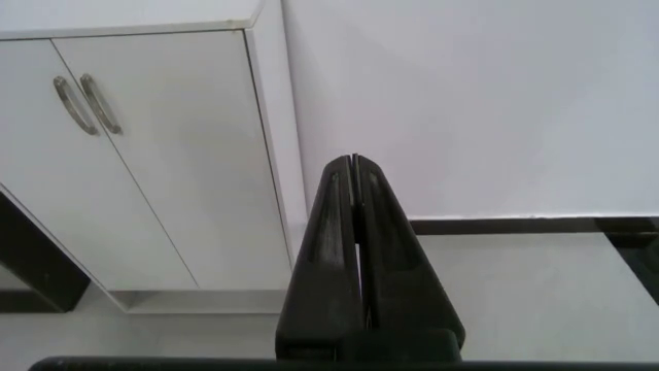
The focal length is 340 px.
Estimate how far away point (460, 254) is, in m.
1.13
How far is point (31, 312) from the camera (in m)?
1.07
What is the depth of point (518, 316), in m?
0.99
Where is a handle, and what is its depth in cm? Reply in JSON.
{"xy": [88, 82], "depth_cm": 52.5}
